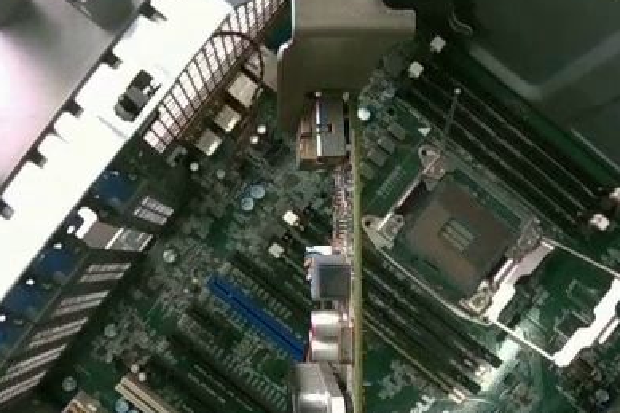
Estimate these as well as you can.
If the left and right halves of the photo were swapped, would the processor chip at x=455, y=233 end up in the left half?
A. yes
B. no
Answer:
A
Nudging the processor chip at x=455, y=233 so it sits nearer the image's vertical centre line means moving it which way, left or right?
A. right
B. left
Answer:
B
